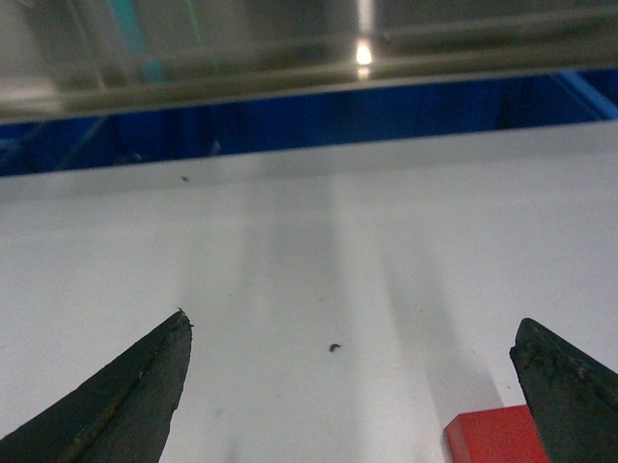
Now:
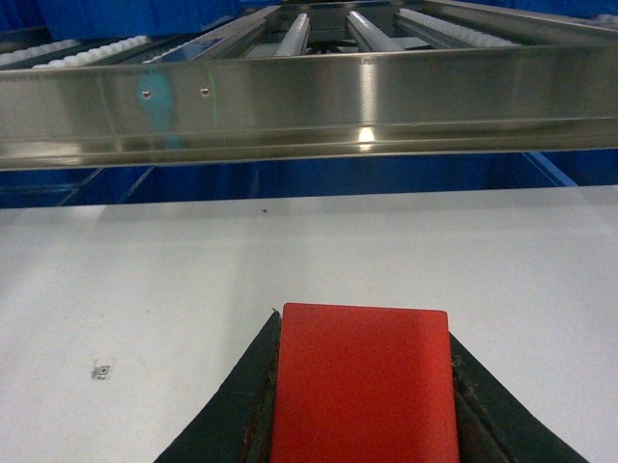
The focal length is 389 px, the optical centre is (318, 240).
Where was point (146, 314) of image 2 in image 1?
[6, 351]
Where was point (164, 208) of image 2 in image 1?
[59, 184]
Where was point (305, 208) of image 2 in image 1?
[246, 174]
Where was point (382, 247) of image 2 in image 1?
[350, 228]
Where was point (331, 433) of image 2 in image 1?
moved
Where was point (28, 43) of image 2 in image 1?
out of view
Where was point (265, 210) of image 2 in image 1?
[191, 180]
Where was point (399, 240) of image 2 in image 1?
[374, 217]
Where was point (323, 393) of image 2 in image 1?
moved
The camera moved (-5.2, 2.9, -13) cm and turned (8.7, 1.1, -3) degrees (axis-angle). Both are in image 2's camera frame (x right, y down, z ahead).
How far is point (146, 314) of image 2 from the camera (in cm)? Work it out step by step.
Match in image 1: (6, 351)
Lens distortion: small
Without the rotation = (6, 351) rotated by (-8.7, -1.1, 3) degrees = (-32, 402)
Shift in x = -32 - 146 = -178 px
Pixels from centre = -32 - 318 = -350 px
Depth = (focal length * move right - pixels from centre * move ahead) / shift = (389 * (-5.2) - (-350) * (-13)) / (-178) = (-2022.8 - 4550) / (-178) = -6572.8 / (-178) = 36.9 cm
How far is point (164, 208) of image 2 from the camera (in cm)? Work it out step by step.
Match in image 1: (59, 184)
Lens distortion: small
Without the rotation = (59, 184) rotated by (-8.7, -1.1, 3) degrees = (53, 229)
Shift in x = 53 - 164 = -111 px
Pixels from centre = 53 - 318 = -265 px
Depth = (focal length * move right - pixels from centre * move ahead) / shift = (389 * (-5.2) - (-265) * (-13)) / (-111) = (-2022.8 - 3445) / (-111) = -5467.8 / (-111) = 49.3 cm
